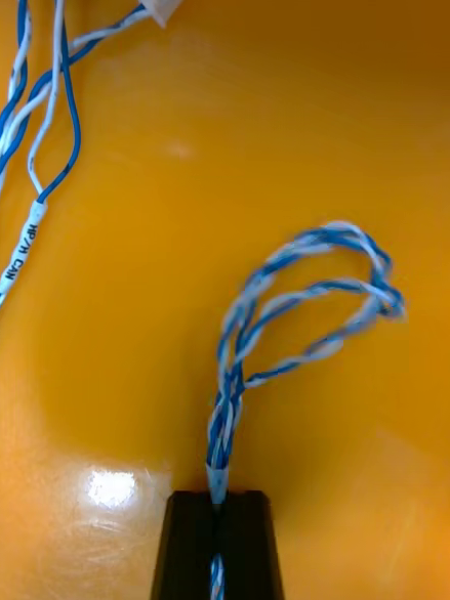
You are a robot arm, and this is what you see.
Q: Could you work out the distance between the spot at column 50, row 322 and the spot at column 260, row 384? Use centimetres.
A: 4.8
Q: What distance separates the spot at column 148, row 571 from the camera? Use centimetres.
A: 10.6
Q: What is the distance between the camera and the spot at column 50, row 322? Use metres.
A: 0.086
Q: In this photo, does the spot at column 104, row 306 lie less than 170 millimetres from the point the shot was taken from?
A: yep
